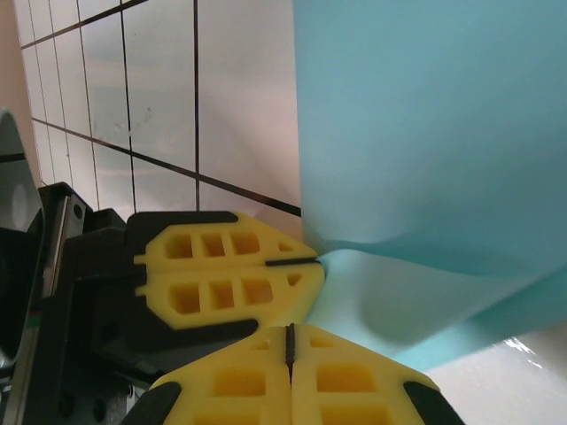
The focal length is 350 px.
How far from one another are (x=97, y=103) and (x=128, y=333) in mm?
274

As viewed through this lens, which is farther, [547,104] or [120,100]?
[120,100]

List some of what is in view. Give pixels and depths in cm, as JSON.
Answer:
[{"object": "paper", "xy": [425, 133], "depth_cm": 10.2}]

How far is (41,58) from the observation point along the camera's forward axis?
1.431ft

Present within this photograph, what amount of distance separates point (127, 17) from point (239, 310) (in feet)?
0.742

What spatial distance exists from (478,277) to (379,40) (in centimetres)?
7.7

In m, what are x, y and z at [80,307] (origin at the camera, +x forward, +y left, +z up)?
(0.107, 0.063, -0.028)

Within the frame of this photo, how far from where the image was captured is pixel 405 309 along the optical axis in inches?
4.56

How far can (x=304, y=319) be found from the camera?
0.137 metres

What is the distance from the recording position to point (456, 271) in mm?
102

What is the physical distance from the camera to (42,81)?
0.454 meters

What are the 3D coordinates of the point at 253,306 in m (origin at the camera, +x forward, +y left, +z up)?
(0.114, 0.010, -0.030)

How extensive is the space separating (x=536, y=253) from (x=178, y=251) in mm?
110

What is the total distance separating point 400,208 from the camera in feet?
0.368

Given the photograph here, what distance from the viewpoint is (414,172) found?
0.350ft

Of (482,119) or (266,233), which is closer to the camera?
(482,119)

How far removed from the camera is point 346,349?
0.075 metres
